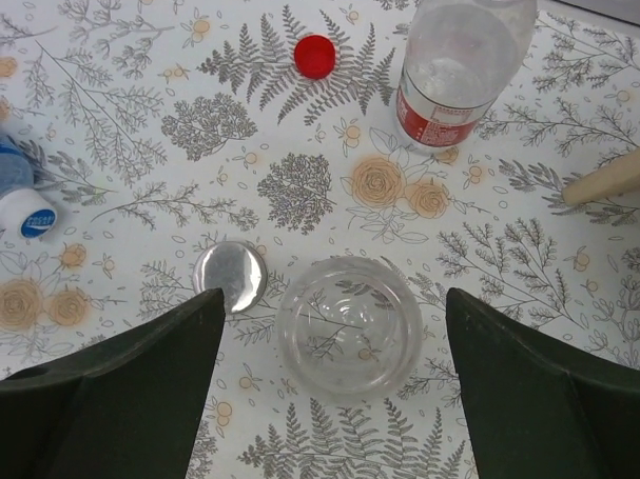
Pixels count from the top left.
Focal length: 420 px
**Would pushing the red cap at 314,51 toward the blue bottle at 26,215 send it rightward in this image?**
No.

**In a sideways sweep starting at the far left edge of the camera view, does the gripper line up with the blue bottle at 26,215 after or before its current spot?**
Before.

